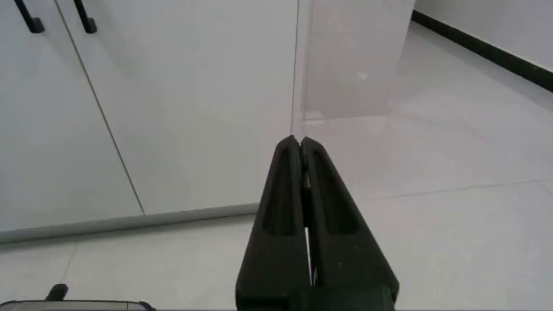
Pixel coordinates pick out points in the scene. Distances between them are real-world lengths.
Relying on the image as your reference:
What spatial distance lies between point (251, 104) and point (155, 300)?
518 millimetres

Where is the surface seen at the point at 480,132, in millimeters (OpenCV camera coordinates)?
(818, -94, 1167)

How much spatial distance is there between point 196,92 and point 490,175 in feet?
3.352

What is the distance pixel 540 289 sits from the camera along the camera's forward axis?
718mm

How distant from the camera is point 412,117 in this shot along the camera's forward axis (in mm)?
1237

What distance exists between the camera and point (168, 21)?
19.21 inches

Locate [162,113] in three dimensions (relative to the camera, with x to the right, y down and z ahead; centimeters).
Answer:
(-23.1, -8.6, 59.5)

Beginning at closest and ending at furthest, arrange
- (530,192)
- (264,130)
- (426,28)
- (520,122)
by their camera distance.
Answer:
(264,130) < (530,192) < (520,122) < (426,28)

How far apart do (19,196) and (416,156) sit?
1.178 meters

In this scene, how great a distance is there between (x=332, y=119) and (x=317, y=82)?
0.176 metres

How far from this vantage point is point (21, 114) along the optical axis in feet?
1.818

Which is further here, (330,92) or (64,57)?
(330,92)

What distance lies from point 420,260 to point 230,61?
0.683m

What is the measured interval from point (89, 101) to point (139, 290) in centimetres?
46.6

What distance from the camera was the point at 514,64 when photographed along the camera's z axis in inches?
58.10

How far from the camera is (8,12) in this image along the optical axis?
1.471 ft

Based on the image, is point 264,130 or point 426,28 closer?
point 264,130

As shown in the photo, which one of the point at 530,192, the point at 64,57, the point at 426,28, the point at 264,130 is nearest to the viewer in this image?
the point at 64,57

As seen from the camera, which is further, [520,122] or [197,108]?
[520,122]

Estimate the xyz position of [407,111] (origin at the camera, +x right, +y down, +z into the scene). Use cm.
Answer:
(56.6, -19.2, 126.9)

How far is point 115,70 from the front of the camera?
52.7 centimetres

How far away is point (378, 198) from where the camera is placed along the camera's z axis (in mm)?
920

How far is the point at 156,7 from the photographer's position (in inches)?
18.62
